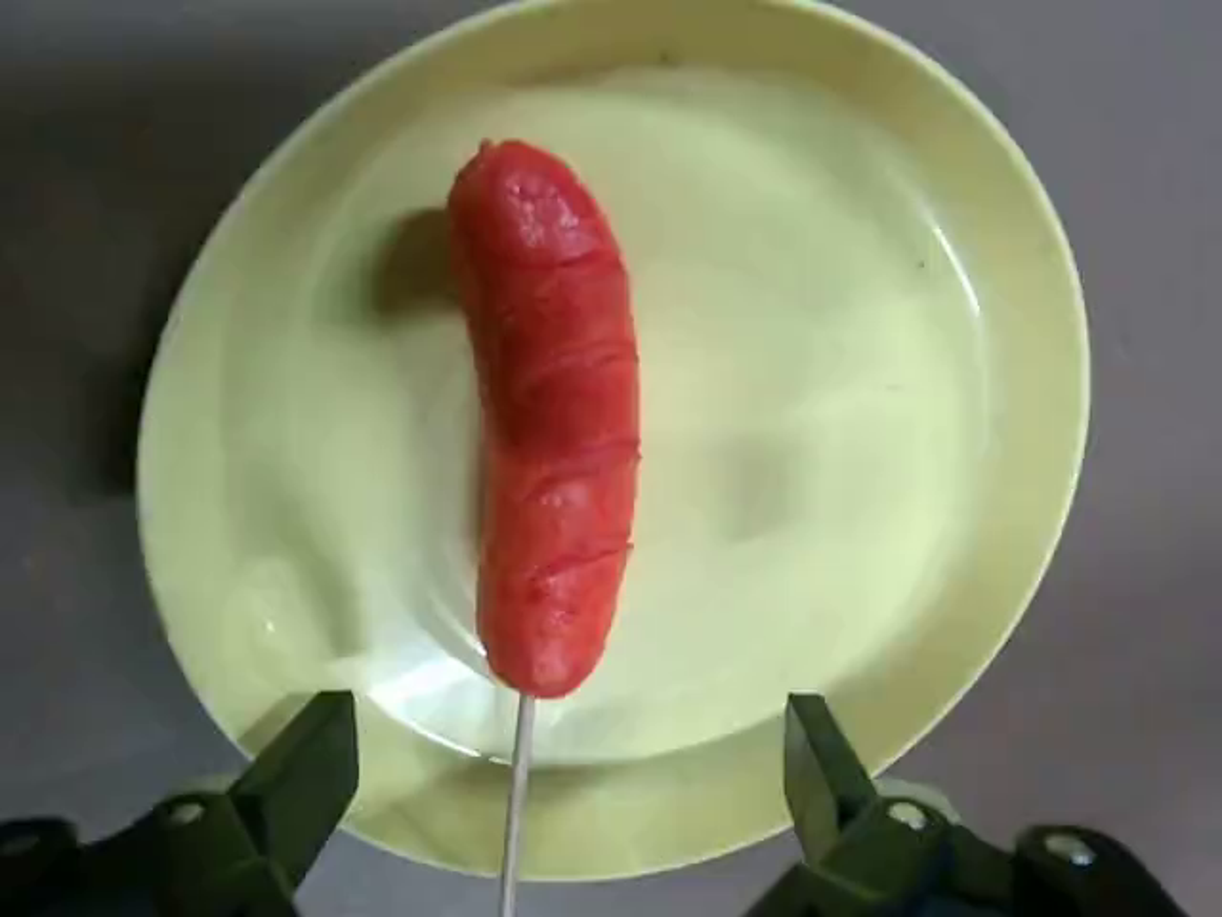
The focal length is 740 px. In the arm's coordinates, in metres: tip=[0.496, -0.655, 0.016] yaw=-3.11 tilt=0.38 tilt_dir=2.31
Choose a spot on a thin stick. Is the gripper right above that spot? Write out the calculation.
Thin stick: at (520, 803)
Where the gripper would land: (561, 659)
Gap right in the image ≈ -0.014 m
Gap up in the image ≈ -0.020 m
Image right, in the arm's axes = (cos(yaw), sin(yaw)) = (cos(-3.11), sin(-3.11)) = (-1.000, -0.032)
Image up, in the arm's axes = (-sin(yaw), cos(yaw)) = (0.032, -1.000)
Move = gap right × image right + gap up × image up = -0.014 × (-1.000, -0.032) + (-0.020) × (0.032, -1.000) = (0.013, 0.020) m
New position = tip + move = (0.496, -0.655) + (0.013, 0.020) = (0.509, -0.635) m
Distance to move = √(0.013² + 0.020²) = 0.024 m
Lined up (within 0.02 m)? 0.024 ≥ 0.02, so no
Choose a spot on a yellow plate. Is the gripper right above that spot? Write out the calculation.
Yellow plate: at (802, 421)
Where the gripper would land: (561, 659)
Gap right in the image ≈ 0.055 m
Gap up in the image ≈ 0.053 m
Image right, in the arm's axes = (cos(yaw), sin(yaw)) = (cos(-3.11), sin(-3.11)) = (-1.000, -0.032)
Image up, in the arm's axes = (-sin(yaw), cos(yaw)) = (0.032, -1.000)
Move = gap right × image right + gap up × image up = 0.055 × (-1.000, -0.032) + 0.053 × (0.032, -1.000) = (-0.053, -0.055) m
New position = tip + move = (0.496, -0.655) + (-0.053, -0.055) = (0.443, -0.710) m
Distance to move = √((-0.053)² + (-0.055)²) = 0.076 m
Lined up (within 0.02 m)? 0.076 ≥ 0.02, so no
